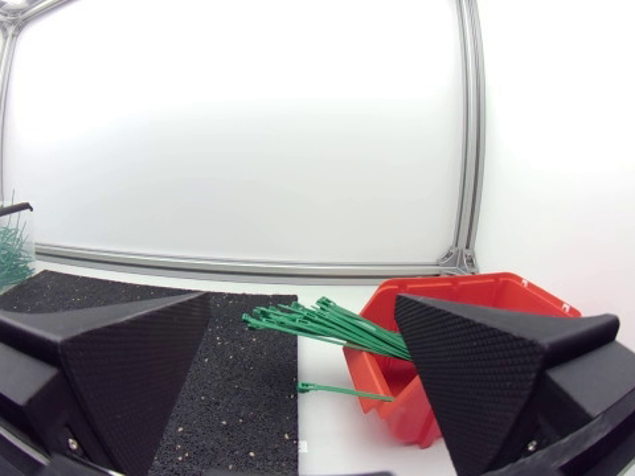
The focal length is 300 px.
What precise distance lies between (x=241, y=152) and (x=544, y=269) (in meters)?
0.61

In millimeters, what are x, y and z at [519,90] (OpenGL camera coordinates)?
(380, 267, -417)

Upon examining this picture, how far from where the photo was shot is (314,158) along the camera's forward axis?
59.9 centimetres

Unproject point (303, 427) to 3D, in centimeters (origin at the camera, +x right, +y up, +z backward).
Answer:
(-1.2, -18.9, -25.6)

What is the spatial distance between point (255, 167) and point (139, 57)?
39.5 cm

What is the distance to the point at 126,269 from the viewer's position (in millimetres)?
585

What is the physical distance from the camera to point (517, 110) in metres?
0.43

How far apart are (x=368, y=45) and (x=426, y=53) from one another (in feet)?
0.45

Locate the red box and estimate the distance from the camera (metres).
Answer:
[427,287], 0.327 metres

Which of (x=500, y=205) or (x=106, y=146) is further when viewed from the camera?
(x=106, y=146)

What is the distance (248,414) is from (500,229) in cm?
54.1

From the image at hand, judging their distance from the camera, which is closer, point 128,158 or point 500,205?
point 500,205

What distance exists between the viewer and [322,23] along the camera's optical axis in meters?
0.52

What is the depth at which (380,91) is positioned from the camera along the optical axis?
570 mm

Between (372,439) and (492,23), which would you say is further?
(492,23)

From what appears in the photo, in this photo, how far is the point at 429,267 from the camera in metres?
0.64

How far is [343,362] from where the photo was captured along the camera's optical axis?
0.37m

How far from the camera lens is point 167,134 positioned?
0.56 m
